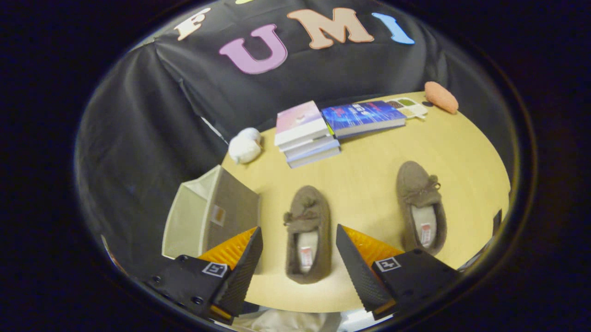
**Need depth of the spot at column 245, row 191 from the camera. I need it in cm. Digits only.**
36.9

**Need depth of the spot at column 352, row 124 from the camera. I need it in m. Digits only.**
0.376

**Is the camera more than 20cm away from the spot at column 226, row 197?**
Yes.

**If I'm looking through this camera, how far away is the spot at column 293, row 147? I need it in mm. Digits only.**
397

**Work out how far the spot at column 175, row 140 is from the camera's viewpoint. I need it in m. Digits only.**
0.553

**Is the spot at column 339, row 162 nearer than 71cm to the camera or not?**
Yes.

